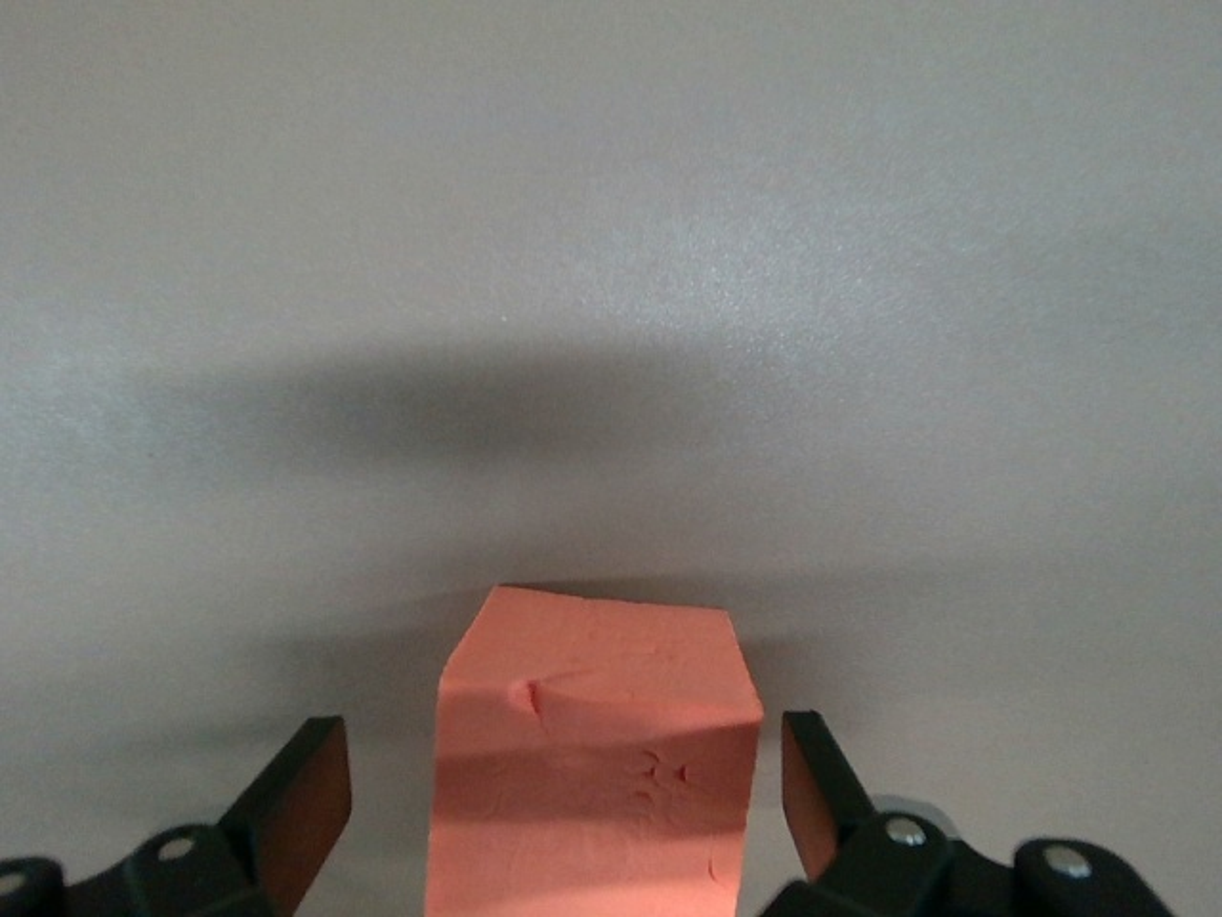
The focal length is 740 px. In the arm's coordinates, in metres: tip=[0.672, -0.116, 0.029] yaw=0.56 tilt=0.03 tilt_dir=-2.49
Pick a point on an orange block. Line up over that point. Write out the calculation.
Orange block: at (596, 747)
Where the gripper would land: (567, 730)
Gap right in the image ≈ 0.008 m
Gap up in the image ≈ 0.008 m, ignoring height (the point only appears below the landing spot because of the viewpoint)
Image right, in the arm's axes = (cos(yaw), sin(yaw)) = (cos(0.56), sin(0.56)) = (0.847, 0.531)
Image up, in the arm's axes = (-sin(yaw), cos(yaw)) = (-0.531, 0.847)
Move = gap right × image right + gap up × image up = 0.008 × (0.847, 0.531) + 0.008 × (-0.531, 0.847) = (0.003, 0.011) m
Goal = tip + move = (0.672, -0.116) + (0.003, 0.011) = (0.675, -0.105) m
Length of the move = √(0.003² + 0.011²) = 0.011 m
Lined up before the move (within 0.02 m)? 0.011 < 0.02, so yes
